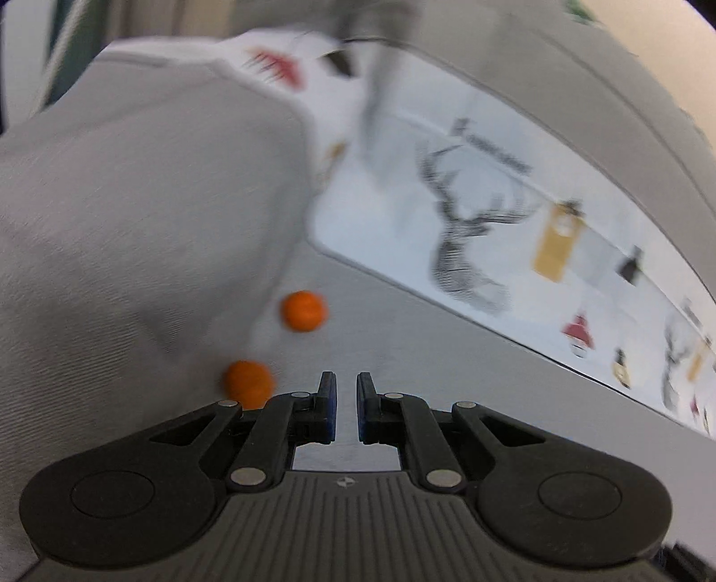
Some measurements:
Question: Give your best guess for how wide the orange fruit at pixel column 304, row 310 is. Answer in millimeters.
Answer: 40

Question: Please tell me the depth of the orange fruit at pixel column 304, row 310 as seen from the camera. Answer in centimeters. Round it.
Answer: 29

